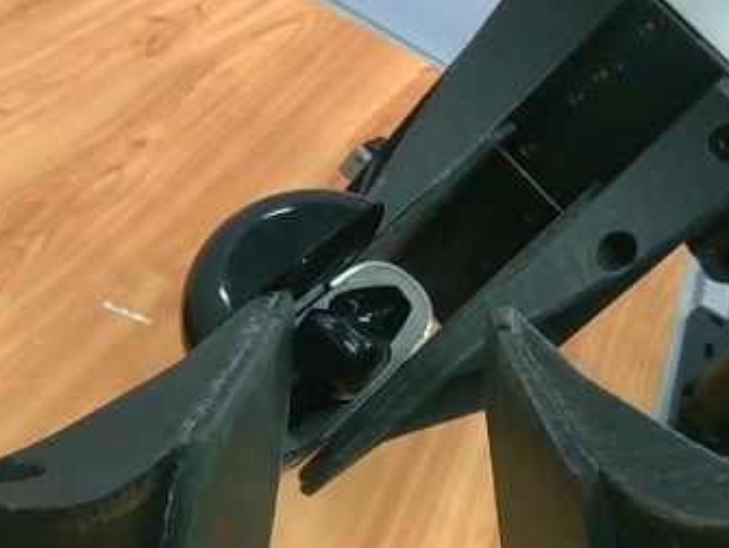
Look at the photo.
For this image, determine the depth of the surface at (25, 22).
(1) 22.9 inches
(2) 43.3 inches
-> 1
More than 14 inches between the camera and the surface at (427, 120)?
(1) Yes
(2) No
-> 2
Estimate how far the surface at (25, 22) lies from the surface at (318, 503) in the physical scene.
(1) 8.5 inches
(2) 15.3 inches
(3) 4.7 inches
(4) 2.6 inches
-> 2
Guess how far the surface at (129, 11) is from the lens.
(1) 5.4 inches
(2) 11.6 inches
(3) 2.5 inches
(4) 24.8 inches
-> 4
Check if the surface at (373, 5) is closer to camera than the surface at (318, 503).
(1) Yes
(2) No
-> 2
